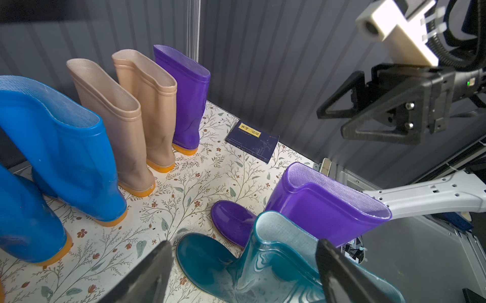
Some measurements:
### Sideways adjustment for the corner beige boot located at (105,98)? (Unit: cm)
For the corner beige boot located at (105,98): 20.9 centimeters to the left.

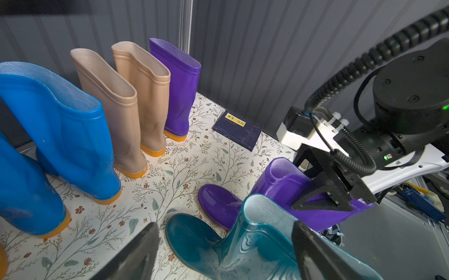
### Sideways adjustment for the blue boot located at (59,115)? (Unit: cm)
For the blue boot located at (59,115): 23.9 centimeters to the left.

